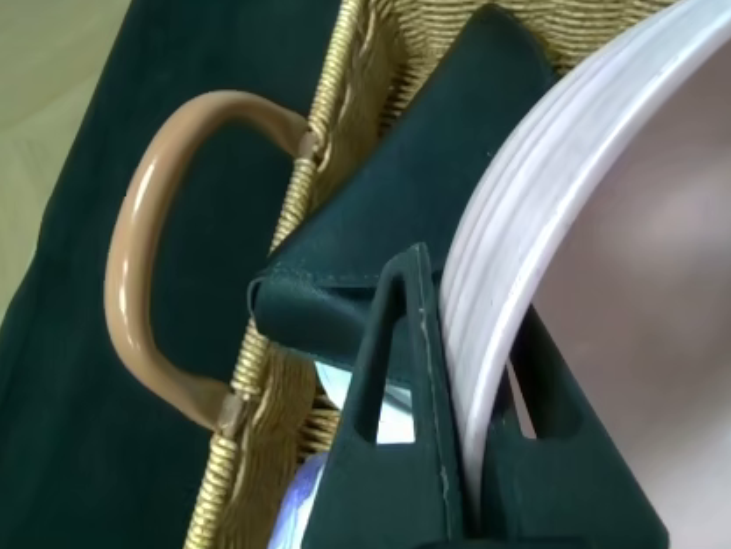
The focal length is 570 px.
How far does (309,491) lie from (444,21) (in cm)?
21.0

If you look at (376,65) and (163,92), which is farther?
(163,92)

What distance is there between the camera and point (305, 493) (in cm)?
18.8

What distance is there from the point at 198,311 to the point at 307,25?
7.03 inches

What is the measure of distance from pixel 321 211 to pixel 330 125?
0.057m

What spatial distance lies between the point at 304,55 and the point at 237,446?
0.750ft

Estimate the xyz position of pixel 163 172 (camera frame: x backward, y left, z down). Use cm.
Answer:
(-16.8, 5.8, -3.0)

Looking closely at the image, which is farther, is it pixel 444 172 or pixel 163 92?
pixel 163 92

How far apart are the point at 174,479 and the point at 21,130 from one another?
53.32 inches

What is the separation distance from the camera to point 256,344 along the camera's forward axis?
0.204 m

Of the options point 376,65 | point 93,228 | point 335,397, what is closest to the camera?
point 335,397

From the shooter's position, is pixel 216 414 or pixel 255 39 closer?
pixel 216 414

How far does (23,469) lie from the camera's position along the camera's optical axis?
0.291 m

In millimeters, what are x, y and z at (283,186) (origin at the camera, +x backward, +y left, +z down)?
(-312, 44, -48)

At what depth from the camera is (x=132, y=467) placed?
0.281 metres

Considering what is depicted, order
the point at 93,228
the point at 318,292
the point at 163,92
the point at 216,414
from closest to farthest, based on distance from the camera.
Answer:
the point at 318,292 < the point at 216,414 < the point at 93,228 < the point at 163,92

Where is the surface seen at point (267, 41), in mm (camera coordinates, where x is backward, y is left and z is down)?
(-340, 57, -138)

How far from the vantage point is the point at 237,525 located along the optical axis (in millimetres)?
204

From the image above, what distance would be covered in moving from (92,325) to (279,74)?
17.3 centimetres

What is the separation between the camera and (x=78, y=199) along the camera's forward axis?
32.9 centimetres

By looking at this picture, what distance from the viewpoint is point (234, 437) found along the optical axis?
0.654 ft

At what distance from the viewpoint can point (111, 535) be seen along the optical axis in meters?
0.272

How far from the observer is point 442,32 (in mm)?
266
